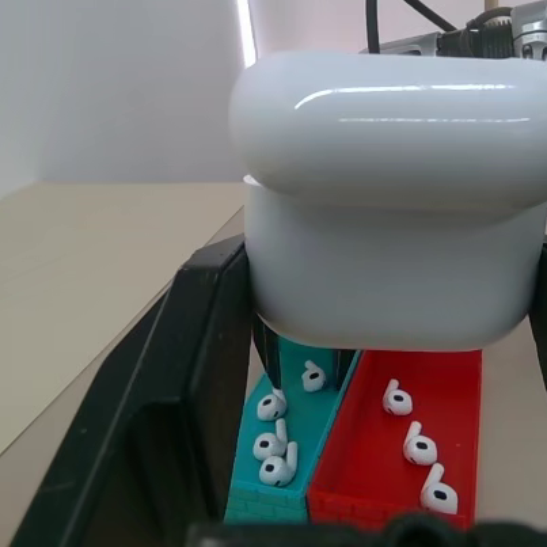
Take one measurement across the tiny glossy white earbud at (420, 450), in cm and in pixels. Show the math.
True size ≈ 1.8 cm
Opposite edges: (407, 434), (430, 463)
Apparent size = sqrt((430 - 407)^2 + (463 - 434)^2) = 37 px
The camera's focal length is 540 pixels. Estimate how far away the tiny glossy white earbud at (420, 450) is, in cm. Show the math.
Distance from the camera = focal length * true size / apparent size = 540 * 1.8 / 37 = 26.3 cm
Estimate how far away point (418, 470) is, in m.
0.271
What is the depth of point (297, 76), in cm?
7.3
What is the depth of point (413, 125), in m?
0.071
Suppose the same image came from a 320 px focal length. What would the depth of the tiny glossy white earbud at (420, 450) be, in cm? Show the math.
Distance from the camera = focal length * true size / apparent size = 320 * 1.8 / 37 = 15.6 cm
